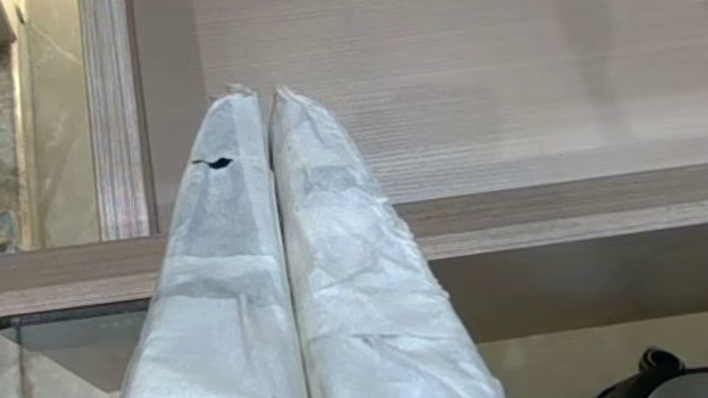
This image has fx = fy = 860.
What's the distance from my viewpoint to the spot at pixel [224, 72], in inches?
17
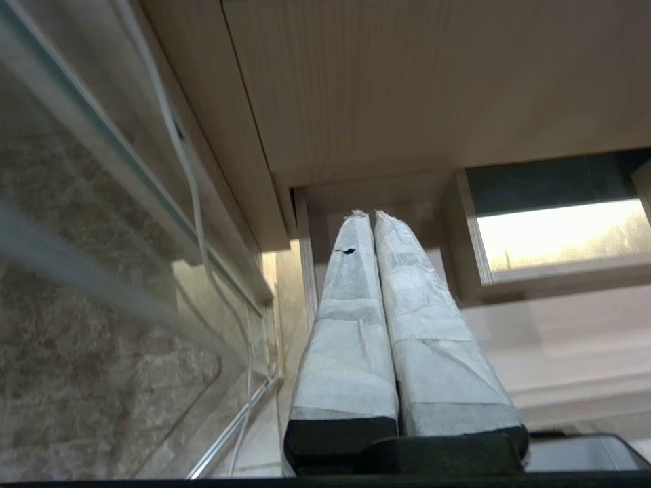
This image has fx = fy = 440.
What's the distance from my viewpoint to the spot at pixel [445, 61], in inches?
17
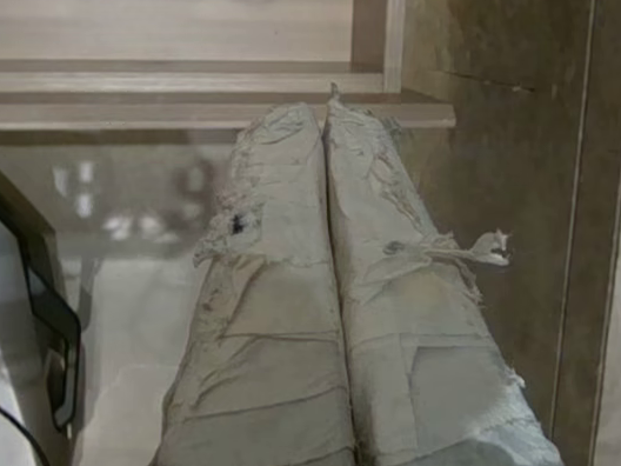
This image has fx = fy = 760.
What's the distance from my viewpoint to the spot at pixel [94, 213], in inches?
42
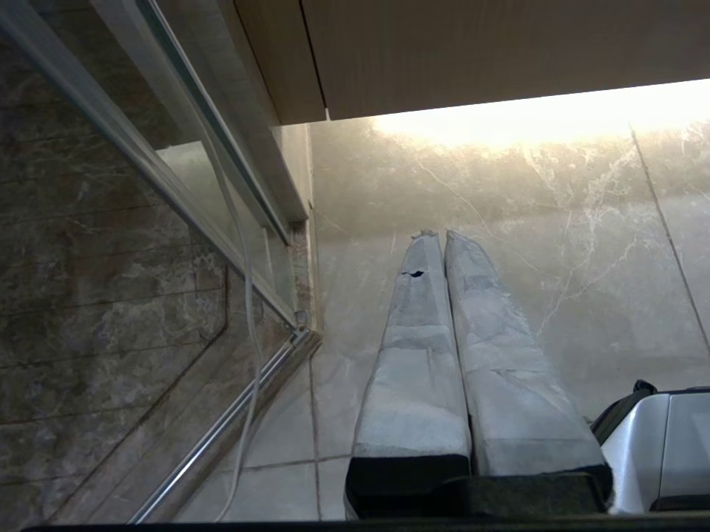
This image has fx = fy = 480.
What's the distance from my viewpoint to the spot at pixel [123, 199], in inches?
31
